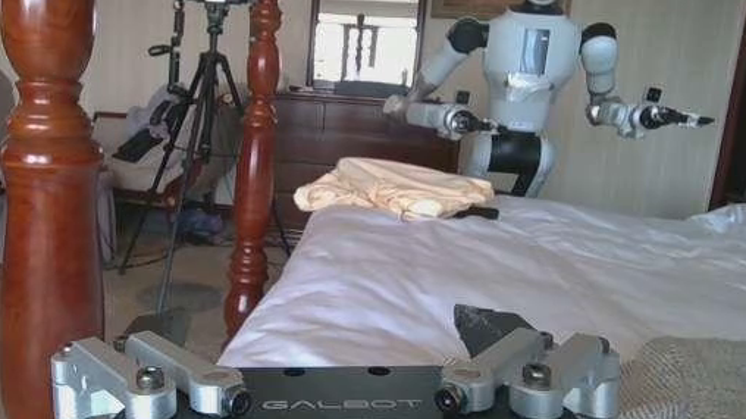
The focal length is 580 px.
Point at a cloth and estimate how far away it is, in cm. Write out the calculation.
Position in the image: (413, 191)
Edges: (313, 182), (491, 198)
Apparent size = sqrt((491 - 313)^2 + (198 - 182)^2) = 179 px
Real size: about 46.8 cm
Depth = focal length * real size / apparent size = 580 * 46.8 / 179 = 151.6 cm
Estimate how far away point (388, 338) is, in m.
0.672
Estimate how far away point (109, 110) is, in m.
3.976
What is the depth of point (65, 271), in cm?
52.4
